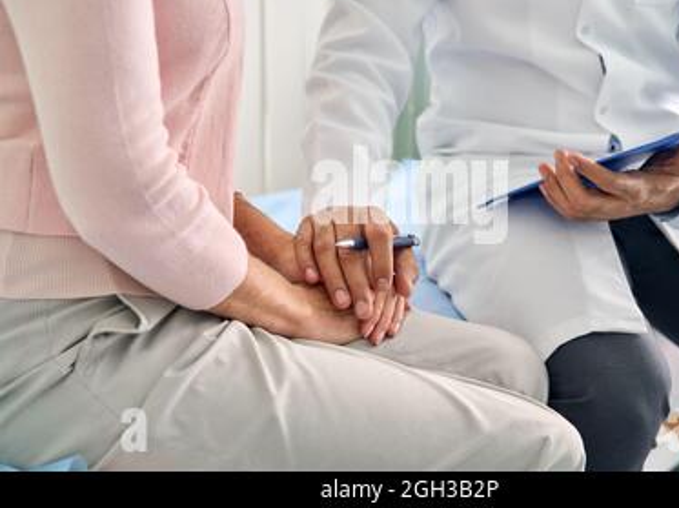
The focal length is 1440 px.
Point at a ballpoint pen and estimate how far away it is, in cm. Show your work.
Location: (366, 246)
Endpoints: (335, 244), (419, 241)
Span in pixels = sqrt((419 - 335)^2 + (244 - 241)^2) = 84 px
Physical span ≈ 7.5 cm
Distance = focal length * physical span / span in pixels = 1440 * 7.5 / 84 = 128.6 cm
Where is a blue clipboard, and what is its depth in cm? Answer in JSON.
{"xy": [670, 142], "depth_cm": 123.9}
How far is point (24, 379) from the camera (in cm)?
106.7
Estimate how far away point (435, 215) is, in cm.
146.6
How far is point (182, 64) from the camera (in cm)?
109.9
